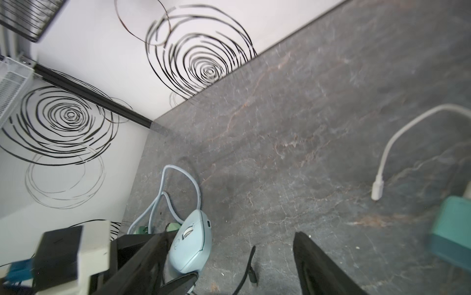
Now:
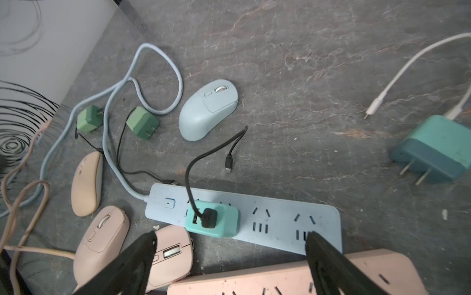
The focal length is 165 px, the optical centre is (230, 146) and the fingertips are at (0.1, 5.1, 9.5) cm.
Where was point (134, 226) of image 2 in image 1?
out of view
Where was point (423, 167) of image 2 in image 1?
out of view
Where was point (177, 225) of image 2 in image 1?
out of view
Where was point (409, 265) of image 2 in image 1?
out of view
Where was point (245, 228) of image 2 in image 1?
out of view
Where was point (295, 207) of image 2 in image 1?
out of view
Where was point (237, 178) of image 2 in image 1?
[265, 293]
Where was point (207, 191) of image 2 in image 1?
out of view
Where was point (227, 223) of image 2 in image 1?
out of view
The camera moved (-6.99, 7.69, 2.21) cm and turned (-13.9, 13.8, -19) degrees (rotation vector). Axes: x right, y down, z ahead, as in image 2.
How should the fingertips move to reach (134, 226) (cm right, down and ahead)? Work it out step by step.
In image 1: out of view, so can't triangulate
Depth ≈ 25.6 cm
Right of the camera ≈ -14.9 cm
Down from the camera ≈ 11.6 cm
From the fingertips = (right, down, depth) - fingertips = (-14.9, 11.6, 25.6) - (0.1, 5.1, 9.5) = (-15.0, 6.5, 16.1) cm
Between the fingers? no
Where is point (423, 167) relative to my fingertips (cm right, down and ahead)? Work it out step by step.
In image 1: out of view, so can't triangulate
Depth ≈ 14.8 cm
Right of the camera ≈ 17.4 cm
Down from the camera ≈ 1.7 cm
From the fingertips = (right, down, depth) - fingertips = (17.4, 1.7, 14.8) - (0.1, 5.1, 9.5) = (17.3, -3.4, 5.3) cm
Between the fingers? no
